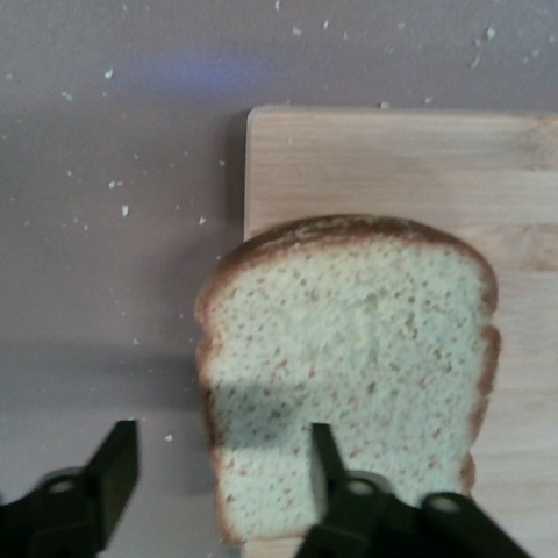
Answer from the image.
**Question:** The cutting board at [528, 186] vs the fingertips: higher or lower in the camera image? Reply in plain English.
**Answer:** In the camera image, the cutting board at [528, 186] appears higher than the fingertips.

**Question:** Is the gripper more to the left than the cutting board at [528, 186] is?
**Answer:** yep

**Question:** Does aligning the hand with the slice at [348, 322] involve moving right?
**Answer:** yep

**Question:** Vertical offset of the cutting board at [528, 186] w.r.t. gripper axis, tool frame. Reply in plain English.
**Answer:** The gripper's vertical error to the cutting board at [528, 186], expressed in its own frame, is 9.3 cm up.

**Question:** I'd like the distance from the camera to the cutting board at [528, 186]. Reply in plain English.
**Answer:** Seen from the camera, the cutting board at [528, 186] lies at a depth of 15.2 cm.

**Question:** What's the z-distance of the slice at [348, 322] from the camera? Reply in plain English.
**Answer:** The slice at [348, 322] lies at roughly 15.1 cm from the camera.

